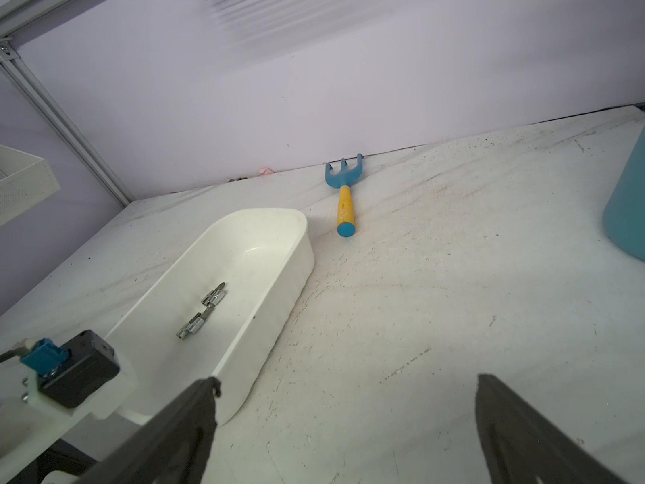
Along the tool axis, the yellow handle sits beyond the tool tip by 11.1 inches.
